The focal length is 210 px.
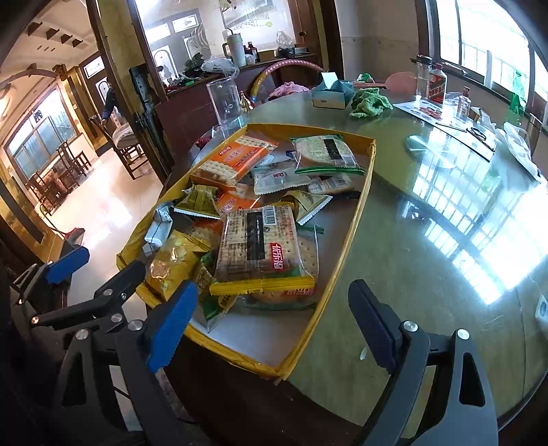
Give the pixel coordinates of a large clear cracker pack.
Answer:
(259, 240)

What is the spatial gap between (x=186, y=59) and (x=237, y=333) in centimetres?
158.4

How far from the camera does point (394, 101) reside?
1.598 ft

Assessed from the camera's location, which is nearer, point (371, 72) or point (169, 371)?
point (169, 371)

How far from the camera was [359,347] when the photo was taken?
0.554 ft

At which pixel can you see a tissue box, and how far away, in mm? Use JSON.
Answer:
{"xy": [331, 93], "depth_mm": 425}

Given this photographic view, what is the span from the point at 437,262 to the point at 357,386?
173 millimetres

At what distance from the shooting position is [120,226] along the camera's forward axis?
1.590 m

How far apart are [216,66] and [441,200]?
1.408 metres

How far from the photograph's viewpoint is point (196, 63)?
102.7 centimetres

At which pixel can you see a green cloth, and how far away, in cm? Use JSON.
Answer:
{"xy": [370, 100], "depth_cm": 39.6}

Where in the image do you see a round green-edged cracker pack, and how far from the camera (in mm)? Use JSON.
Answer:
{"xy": [325, 151], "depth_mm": 255}

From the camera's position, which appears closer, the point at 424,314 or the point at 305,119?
the point at 424,314

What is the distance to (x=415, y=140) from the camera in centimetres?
33.2

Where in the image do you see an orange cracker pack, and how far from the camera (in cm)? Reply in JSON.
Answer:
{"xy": [233, 158], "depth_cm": 27.4}

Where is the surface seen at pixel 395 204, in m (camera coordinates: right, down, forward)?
(0.179, -0.032, 0.268)

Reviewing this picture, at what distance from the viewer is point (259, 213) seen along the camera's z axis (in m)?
0.204

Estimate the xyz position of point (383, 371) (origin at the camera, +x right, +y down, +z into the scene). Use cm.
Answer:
(10.8, 13.9, 14.6)

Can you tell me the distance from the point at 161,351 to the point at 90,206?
123.35 inches

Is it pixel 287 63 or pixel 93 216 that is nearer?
pixel 287 63

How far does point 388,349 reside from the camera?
61mm

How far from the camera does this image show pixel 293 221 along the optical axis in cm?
19.6

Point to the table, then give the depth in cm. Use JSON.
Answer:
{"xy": [428, 240], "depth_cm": 22.2}
